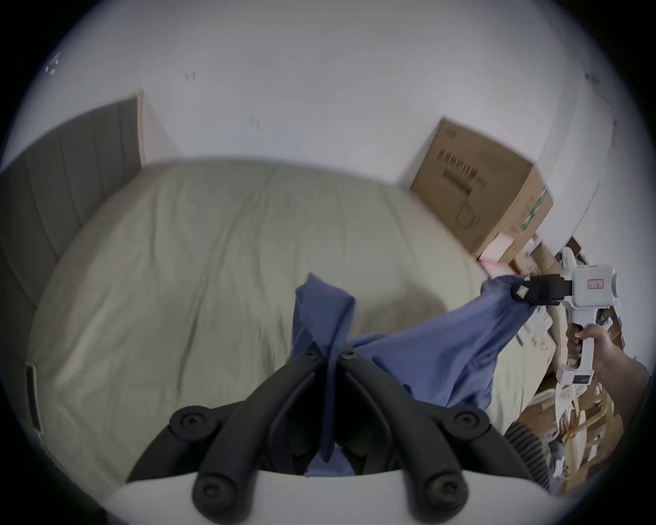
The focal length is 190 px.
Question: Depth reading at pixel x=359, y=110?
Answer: 71.5 centimeters

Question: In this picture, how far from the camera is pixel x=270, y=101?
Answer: 61.5 centimeters

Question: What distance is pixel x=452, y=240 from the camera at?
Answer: 75.0 centimeters

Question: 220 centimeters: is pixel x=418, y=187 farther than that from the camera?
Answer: no

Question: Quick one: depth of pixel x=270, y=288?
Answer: 34.1 centimeters

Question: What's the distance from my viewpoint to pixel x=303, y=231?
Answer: 48.1 centimeters

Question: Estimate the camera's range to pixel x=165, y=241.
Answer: 33.8 centimeters

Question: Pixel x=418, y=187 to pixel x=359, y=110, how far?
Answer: 55.9 centimeters

